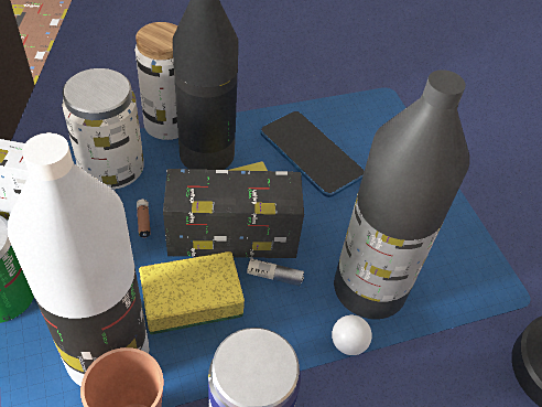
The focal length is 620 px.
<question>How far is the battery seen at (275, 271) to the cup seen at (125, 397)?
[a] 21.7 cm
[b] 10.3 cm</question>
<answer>a</answer>
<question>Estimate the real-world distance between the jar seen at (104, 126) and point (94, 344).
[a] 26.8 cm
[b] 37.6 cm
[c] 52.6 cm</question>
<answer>a</answer>
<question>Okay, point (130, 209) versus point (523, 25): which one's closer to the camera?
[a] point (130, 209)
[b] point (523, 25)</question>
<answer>a</answer>
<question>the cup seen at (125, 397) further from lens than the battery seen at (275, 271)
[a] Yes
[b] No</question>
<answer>b</answer>
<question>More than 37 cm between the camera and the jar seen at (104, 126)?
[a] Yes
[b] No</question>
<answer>a</answer>
